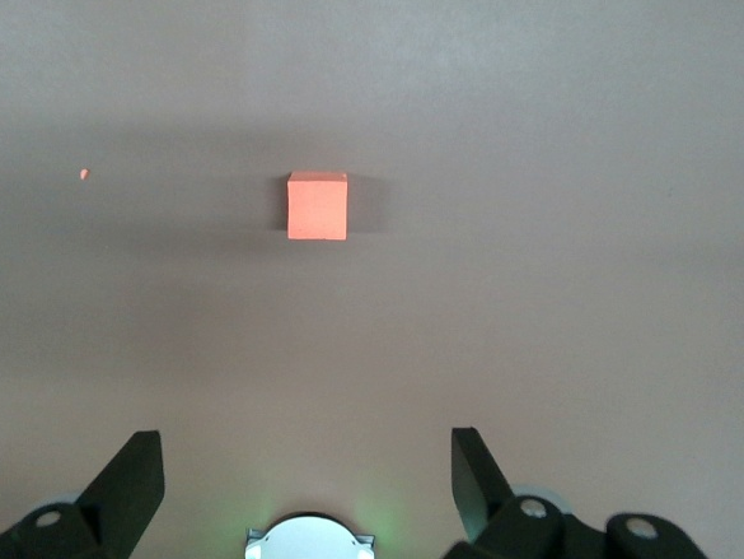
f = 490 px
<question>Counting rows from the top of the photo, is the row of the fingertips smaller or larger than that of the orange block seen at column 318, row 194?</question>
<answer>larger</answer>
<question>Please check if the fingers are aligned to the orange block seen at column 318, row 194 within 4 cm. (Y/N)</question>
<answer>N</answer>
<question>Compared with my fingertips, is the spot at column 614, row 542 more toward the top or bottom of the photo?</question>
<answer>bottom</answer>
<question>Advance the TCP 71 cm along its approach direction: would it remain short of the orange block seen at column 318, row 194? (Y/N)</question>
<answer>N</answer>
